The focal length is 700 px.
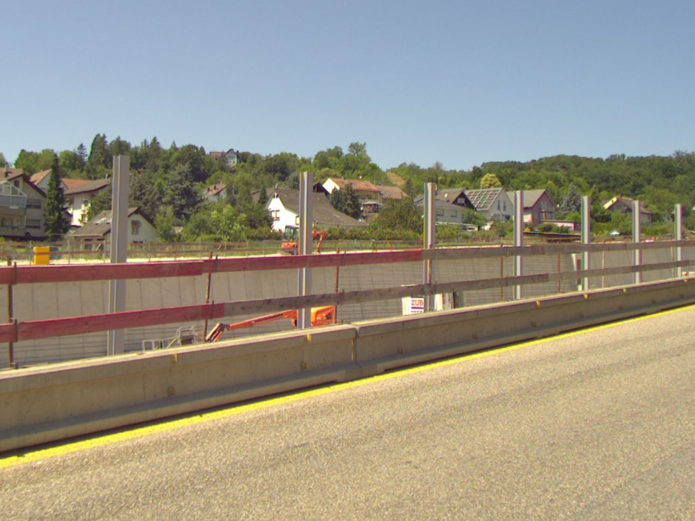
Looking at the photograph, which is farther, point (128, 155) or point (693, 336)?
point (128, 155)

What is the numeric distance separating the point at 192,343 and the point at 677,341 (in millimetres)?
25337

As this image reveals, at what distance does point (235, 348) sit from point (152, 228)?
117 ft

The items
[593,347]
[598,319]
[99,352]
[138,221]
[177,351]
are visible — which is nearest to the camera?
[593,347]

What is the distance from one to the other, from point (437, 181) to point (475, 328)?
11645mm

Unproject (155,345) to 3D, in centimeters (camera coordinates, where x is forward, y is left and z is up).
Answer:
(3729, 1044, -446)

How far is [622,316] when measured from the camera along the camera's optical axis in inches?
478

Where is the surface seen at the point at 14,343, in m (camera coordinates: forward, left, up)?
(31.33, 15.63, -3.85)

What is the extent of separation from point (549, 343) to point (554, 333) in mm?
884

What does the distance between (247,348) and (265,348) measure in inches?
77.1

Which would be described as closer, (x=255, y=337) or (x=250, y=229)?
(x=255, y=337)

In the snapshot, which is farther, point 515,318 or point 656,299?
point 656,299

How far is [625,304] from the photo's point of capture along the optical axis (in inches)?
486

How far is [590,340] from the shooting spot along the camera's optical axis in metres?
9.71

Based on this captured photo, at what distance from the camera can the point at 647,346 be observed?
934cm

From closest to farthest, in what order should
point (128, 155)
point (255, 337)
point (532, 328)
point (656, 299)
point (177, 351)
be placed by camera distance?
1. point (532, 328)
2. point (128, 155)
3. point (656, 299)
4. point (177, 351)
5. point (255, 337)

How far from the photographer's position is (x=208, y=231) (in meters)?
70.2

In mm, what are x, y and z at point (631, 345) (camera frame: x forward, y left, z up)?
(9469, -3403, -976)

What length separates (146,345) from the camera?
121 ft

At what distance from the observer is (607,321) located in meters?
11.6

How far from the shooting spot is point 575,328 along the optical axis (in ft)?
35.2

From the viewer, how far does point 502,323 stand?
935cm

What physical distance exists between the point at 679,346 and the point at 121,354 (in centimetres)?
3010
